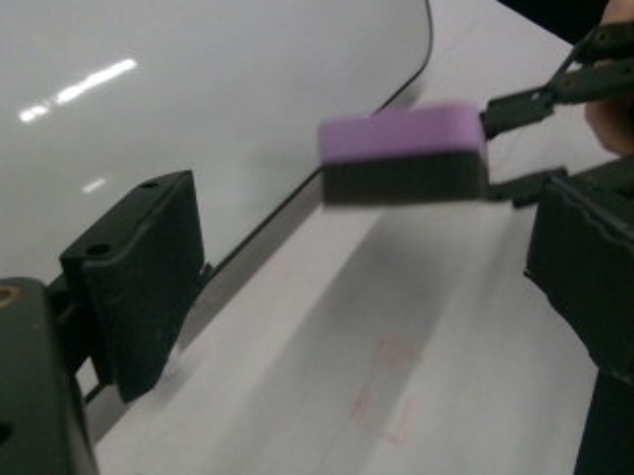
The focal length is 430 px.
Q1. Which lies at the greater depth: the eraser seen at (403, 153) or the faint red square seen at (387, 390)? Return JSON.
A1. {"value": "faint red square"}

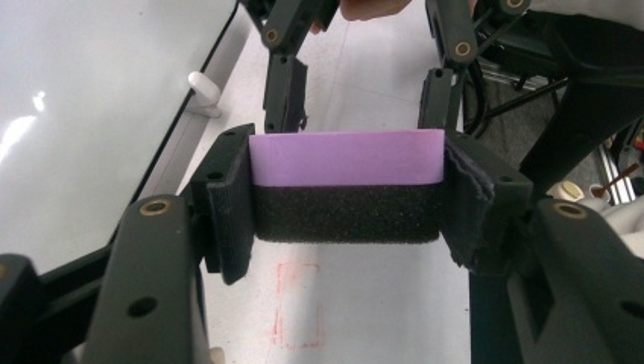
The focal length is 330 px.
Q2. Which lies at the greater depth: the table seen at (365, 302) or the board seen at (91, 114)? Return JSON.
A2. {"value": "table"}

